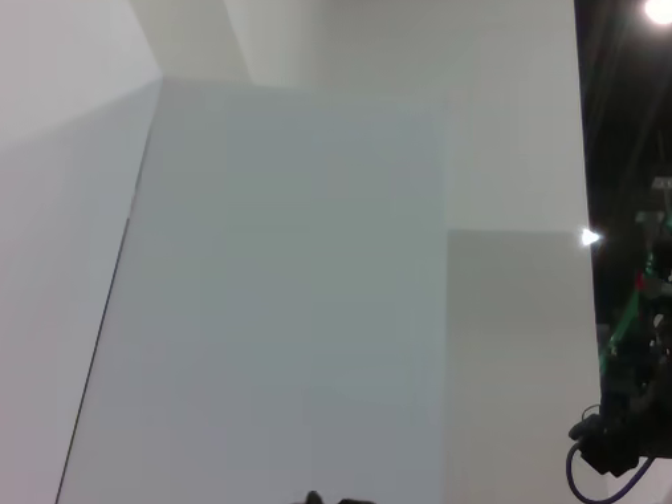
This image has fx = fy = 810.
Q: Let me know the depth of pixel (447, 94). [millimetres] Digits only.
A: 2331
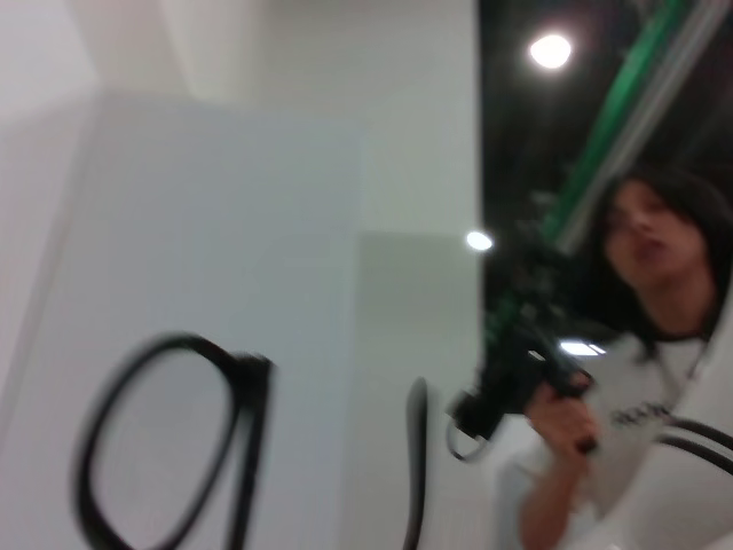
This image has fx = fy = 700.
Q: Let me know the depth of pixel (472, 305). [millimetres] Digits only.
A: 2022
